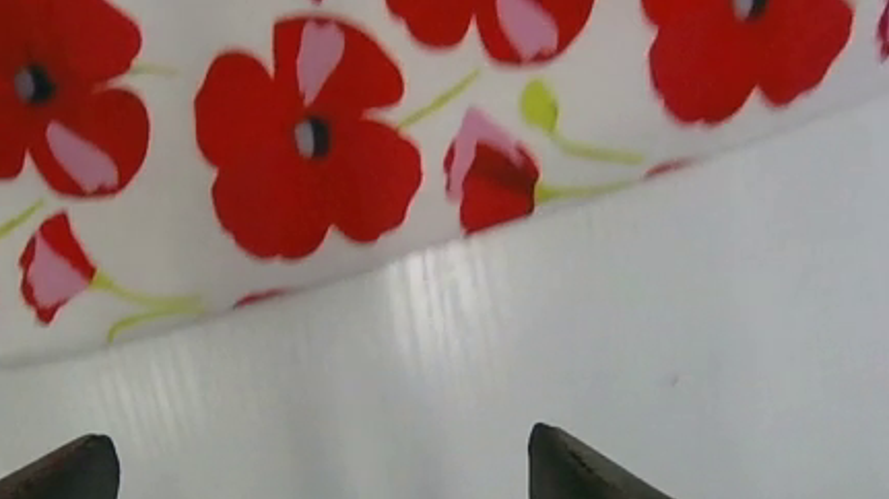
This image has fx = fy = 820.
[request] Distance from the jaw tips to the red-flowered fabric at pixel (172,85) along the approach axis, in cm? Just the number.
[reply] 11
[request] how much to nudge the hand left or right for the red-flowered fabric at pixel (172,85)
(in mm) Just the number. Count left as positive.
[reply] 40
